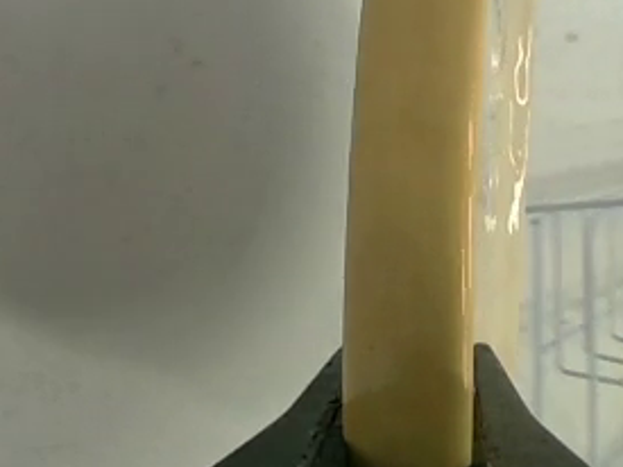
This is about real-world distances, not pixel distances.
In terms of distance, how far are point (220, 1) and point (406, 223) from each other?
210mm

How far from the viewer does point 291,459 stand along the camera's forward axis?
0.315 feet

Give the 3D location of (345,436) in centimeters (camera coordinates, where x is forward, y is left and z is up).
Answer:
(10.3, -0.4, -2.4)

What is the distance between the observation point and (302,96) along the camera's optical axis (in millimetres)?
313

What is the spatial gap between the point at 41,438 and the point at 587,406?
12.83 inches

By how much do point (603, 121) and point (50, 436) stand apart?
336mm

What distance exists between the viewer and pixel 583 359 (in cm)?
47.7

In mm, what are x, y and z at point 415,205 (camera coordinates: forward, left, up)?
(91, -11, 3)

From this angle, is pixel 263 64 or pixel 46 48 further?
pixel 263 64

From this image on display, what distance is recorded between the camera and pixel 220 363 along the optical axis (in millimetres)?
299

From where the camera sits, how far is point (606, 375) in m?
0.50

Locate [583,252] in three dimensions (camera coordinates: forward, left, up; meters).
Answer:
(0.461, -0.146, -0.010)

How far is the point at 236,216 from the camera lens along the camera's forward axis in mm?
298

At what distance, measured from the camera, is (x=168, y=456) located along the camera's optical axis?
0.29 metres

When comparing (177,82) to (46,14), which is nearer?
(46,14)

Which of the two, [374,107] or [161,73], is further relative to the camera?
[161,73]

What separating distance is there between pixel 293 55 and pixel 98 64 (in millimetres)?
73

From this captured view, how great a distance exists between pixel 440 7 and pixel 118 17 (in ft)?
0.62

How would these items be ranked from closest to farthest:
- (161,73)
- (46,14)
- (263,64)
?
(46,14) → (161,73) → (263,64)

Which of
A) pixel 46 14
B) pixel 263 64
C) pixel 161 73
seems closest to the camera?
pixel 46 14

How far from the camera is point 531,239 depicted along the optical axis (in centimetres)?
42.4

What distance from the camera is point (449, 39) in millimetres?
90

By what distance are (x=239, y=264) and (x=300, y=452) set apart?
0.668ft
